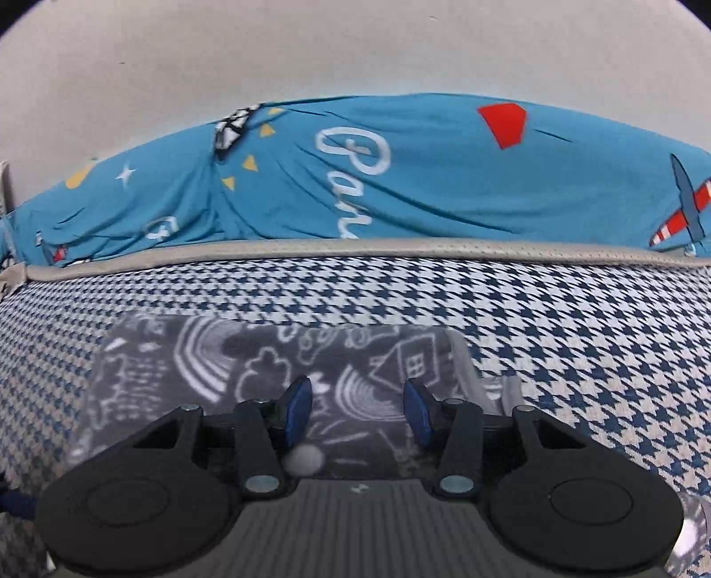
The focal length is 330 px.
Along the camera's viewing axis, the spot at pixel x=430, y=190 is 349 millimetres out.
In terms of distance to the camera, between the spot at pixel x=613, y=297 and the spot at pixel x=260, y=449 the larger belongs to the spot at pixel x=613, y=297.
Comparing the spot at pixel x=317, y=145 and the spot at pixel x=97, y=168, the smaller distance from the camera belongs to the spot at pixel x=317, y=145.
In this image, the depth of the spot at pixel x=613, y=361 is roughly 200 millimetres.
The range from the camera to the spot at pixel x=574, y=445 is 64 millimetres.
